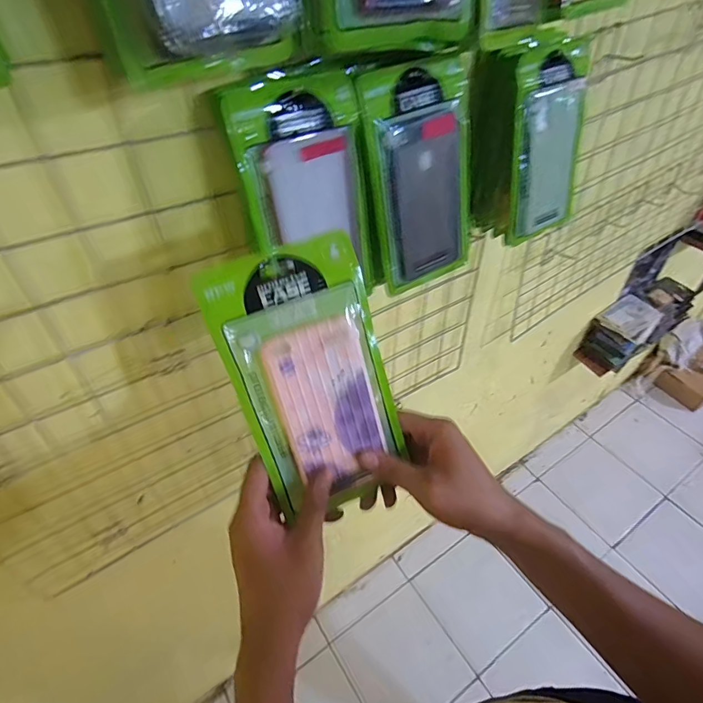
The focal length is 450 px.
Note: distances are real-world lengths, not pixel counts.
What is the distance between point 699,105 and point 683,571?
1324 millimetres

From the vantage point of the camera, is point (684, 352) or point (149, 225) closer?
point (149, 225)

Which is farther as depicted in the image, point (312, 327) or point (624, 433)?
point (624, 433)

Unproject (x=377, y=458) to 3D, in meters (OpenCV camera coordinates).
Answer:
(0.021, 0.085, 0.353)

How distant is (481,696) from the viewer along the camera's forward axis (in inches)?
46.44

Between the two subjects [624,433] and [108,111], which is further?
[624,433]

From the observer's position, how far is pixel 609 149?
0.73 meters

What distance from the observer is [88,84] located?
0.32 metres

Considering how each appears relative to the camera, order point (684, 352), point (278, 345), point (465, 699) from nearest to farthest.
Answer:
1. point (278, 345)
2. point (465, 699)
3. point (684, 352)

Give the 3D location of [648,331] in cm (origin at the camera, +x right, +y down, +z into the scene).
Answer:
(77.3, -5.1, 115.8)

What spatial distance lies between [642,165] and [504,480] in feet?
3.67

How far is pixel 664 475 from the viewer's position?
1.60 meters

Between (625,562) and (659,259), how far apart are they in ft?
3.08

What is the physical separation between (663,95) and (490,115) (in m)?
0.44

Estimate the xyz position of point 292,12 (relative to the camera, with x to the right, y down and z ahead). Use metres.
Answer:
(-0.036, -0.206, 0.270)

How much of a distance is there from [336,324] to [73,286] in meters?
0.25

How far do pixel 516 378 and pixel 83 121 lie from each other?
107.1cm

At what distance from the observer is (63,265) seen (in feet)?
1.25

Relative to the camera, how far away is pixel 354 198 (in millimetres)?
423

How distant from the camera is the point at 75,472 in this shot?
514 millimetres

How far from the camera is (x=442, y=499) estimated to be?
1.093ft

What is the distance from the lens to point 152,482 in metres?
0.60

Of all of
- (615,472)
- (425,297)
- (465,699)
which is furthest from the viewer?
(615,472)
